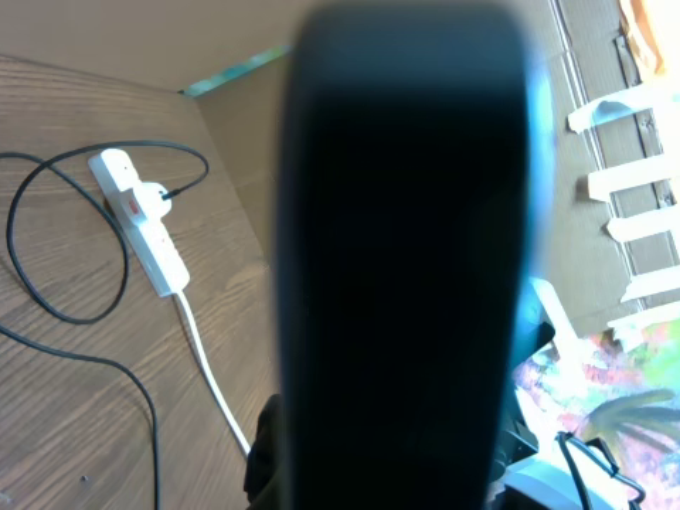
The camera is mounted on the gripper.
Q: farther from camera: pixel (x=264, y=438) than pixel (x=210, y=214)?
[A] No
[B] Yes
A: A
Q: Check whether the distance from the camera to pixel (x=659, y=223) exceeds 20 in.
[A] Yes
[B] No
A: A
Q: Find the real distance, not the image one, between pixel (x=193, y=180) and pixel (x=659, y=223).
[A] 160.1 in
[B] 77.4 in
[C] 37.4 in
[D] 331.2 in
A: C
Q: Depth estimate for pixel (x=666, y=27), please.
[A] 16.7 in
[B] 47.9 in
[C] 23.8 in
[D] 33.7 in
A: D
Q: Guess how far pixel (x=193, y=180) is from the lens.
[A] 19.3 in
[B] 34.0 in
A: B
